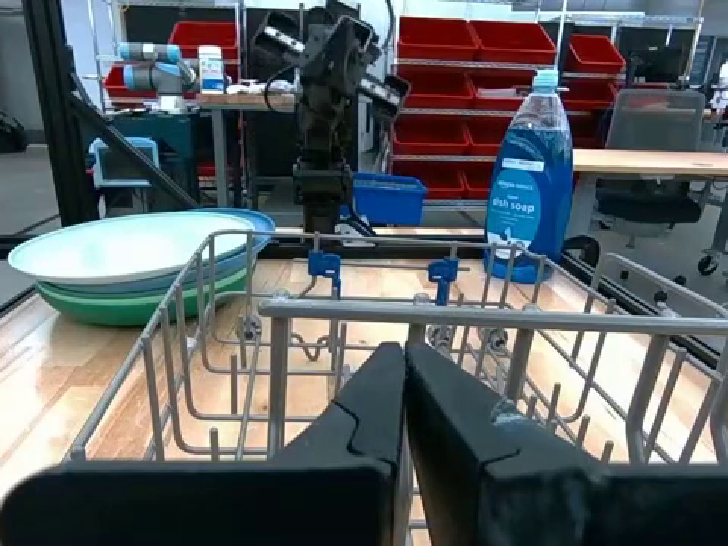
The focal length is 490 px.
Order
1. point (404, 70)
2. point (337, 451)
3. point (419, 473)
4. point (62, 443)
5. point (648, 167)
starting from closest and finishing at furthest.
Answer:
1. point (337, 451)
2. point (419, 473)
3. point (62, 443)
4. point (648, 167)
5. point (404, 70)

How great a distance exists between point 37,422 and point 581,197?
7.907 feet

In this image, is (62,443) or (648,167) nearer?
(62,443)

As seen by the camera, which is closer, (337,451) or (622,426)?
(337,451)

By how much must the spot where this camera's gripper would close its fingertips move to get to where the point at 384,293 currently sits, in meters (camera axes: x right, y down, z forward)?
(0.019, 0.007, 0.528)

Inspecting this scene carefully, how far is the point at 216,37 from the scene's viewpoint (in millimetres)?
3415

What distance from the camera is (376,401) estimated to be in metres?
0.075

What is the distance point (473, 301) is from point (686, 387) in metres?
0.241

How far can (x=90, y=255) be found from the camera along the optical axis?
569mm

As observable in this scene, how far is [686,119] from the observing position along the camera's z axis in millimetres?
2640

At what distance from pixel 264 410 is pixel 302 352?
9.7 centimetres

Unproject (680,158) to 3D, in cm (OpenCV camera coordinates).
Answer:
(145.0, -52.6, 229.4)

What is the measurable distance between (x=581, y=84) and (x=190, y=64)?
2672mm

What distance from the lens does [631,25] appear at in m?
3.601

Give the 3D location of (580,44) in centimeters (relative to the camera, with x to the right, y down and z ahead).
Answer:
(154.0, -162.9, 355.1)

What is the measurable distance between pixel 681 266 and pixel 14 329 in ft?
10.627

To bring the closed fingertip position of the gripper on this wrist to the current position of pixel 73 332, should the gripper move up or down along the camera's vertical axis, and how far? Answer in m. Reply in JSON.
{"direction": "down", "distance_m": 0.045}

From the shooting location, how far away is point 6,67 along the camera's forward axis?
420.7 cm

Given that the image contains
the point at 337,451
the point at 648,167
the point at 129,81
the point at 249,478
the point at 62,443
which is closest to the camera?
the point at 249,478

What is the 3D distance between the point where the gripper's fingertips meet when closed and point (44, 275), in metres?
0.476

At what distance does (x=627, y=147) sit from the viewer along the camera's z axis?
270.1 centimetres

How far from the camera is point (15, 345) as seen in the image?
483 millimetres

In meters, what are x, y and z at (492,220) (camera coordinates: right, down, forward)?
(0.181, -0.074, 0.705)

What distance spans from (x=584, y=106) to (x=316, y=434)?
4.018m

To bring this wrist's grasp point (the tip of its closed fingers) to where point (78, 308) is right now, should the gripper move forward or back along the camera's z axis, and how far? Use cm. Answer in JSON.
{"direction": "forward", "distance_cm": 37.1}

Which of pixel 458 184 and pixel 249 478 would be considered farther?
pixel 458 184

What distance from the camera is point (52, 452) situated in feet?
1.127
